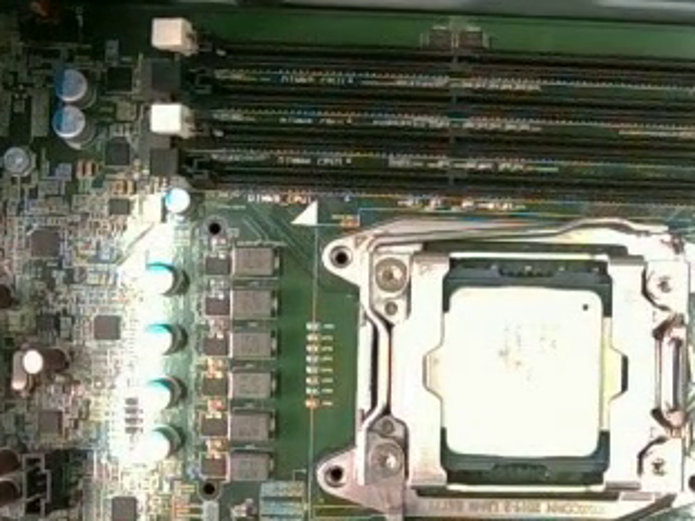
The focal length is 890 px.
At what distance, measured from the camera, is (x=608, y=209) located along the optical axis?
23.0 cm

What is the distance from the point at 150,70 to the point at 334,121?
0.152ft

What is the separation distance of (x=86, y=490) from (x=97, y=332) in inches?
1.63

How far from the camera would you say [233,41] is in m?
0.23

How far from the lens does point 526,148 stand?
23.0 cm

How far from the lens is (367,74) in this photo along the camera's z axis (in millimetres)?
235

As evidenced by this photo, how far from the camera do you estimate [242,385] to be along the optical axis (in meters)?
0.22

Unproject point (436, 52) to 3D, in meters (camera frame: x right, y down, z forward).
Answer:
(0.023, -0.053, 0.232)

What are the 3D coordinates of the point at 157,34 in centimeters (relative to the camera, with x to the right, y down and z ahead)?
(-4.5, -5.3, 22.0)

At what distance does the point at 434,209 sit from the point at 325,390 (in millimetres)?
55

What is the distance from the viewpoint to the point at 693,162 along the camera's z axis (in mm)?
227

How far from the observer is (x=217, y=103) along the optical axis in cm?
23.1

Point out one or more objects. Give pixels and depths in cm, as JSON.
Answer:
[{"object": "cpu", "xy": [526, 372], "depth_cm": 22.0}, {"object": "capacitors", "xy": [164, 334], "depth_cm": 22.4}]

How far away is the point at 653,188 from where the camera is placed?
0.23 m

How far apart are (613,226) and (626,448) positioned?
57 millimetres
